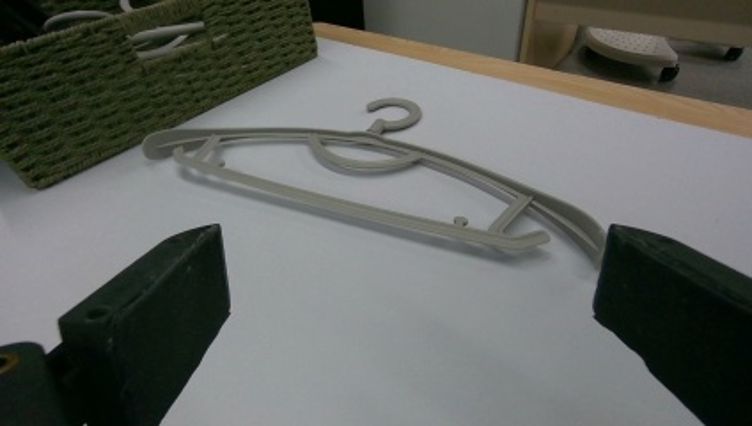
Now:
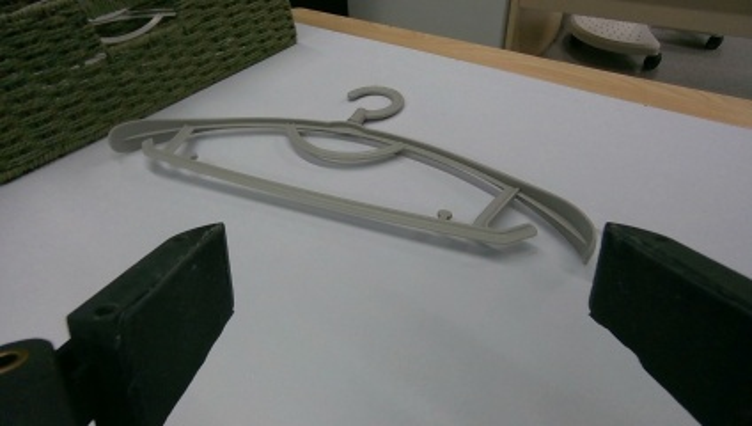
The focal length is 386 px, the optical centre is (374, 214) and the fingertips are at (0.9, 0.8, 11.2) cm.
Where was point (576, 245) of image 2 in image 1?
[588, 252]
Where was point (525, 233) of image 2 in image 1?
[539, 239]
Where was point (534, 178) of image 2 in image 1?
[548, 187]
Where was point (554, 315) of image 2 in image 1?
[564, 318]
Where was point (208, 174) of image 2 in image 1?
[234, 181]
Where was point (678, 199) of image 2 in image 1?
[689, 208]
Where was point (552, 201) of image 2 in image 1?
[565, 209]
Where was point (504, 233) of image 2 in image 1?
[518, 239]
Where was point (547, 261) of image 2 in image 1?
[559, 267]
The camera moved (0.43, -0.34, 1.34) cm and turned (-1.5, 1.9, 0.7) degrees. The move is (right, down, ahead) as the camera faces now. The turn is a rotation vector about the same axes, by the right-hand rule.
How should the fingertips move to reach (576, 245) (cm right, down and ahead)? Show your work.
In image 1: (588, 252)
Lens distortion: small
With the camera's turn undone = (588, 252) rotated by (1.5, -1.9, -0.7) degrees = (572, 239)
Parallax in y = 239 - 245 = -6 px, too small to triangulate
Estimated depth ≈ 24.6 cm
Right of the camera = (x - centre x) * depth / focal length = (576 - 374) * 24.6 / 386 = 12.9 cm
Down from the camera = (y - centre y) * depth / focal length = (245 - 214) * 24.6 / 386 = 2.0 cm
Offset = (right, down, depth) - fingertips = (12.9, 2.0, 24.6) - (0.9, 0.8, 11.2) = (12.0, 1.2, 13.4) cm
If I closed now, would that point be between the fingertips? no
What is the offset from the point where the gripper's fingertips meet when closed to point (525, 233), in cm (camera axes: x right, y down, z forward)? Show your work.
In image 1: (539, 239)
Lens distortion: small
With the camera's turn undone = (539, 239) rotated by (1.5, -1.9, -0.7) degrees = (524, 227)
Parallax in y = 227 - 233 = -6 px, too small to triangulate
Estimated depth ≈ 24.7 cm
Right of the camera = (x - centre x) * depth / focal length = (525 - 374) * 24.7 / 386 = 9.7 cm
Down from the camera = (y - centre y) * depth / focal length = (233 - 214) * 24.7 / 386 = 1.2 cm
Offset = (right, down, depth) - fingertips = (9.7, 1.2, 24.7) - (0.9, 0.8, 11.2) = (8.8, 0.4, 13.5) cm
If I closed now, would that point be between the fingertips? no
